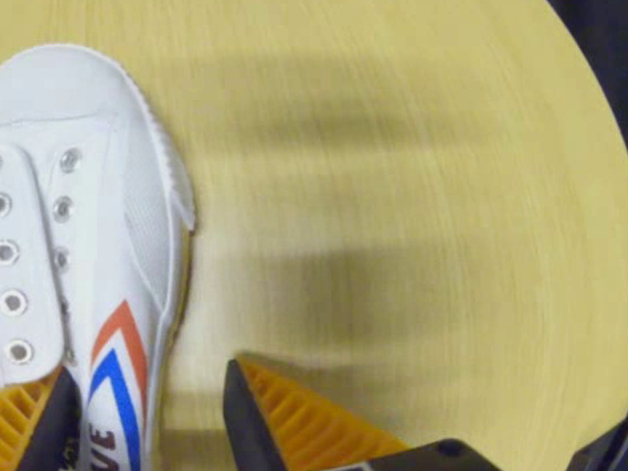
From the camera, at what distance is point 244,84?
0.17 m

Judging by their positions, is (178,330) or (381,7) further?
(381,7)

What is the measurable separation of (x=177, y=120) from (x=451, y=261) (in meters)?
0.13

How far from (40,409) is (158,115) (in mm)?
139

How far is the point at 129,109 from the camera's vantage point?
12.9 cm

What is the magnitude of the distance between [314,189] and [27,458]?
0.459ft

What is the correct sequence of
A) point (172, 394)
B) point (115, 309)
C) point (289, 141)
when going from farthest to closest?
point (289, 141), point (172, 394), point (115, 309)

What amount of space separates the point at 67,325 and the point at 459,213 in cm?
15.2

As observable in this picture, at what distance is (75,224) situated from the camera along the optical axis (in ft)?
0.39

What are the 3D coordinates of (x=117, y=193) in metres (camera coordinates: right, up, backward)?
(-0.060, 0.015, -0.123)

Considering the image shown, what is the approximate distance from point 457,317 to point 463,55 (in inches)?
5.36

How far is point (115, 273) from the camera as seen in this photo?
0.12 metres

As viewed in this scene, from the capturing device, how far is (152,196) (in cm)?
12.7

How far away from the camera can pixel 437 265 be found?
16.5 centimetres

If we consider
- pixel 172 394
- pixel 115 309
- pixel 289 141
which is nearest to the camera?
pixel 115 309

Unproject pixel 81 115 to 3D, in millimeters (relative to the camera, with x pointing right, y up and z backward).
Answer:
(-76, 47, -124)

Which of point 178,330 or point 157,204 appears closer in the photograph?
point 157,204

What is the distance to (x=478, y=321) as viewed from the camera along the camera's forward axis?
0.16 metres

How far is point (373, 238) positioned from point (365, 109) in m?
0.06

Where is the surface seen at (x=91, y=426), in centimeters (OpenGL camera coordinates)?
(-6.2, -7.1, -10.9)

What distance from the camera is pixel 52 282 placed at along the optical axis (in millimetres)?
112

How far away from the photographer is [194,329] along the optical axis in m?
0.15

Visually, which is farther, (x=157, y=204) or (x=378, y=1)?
(x=378, y=1)
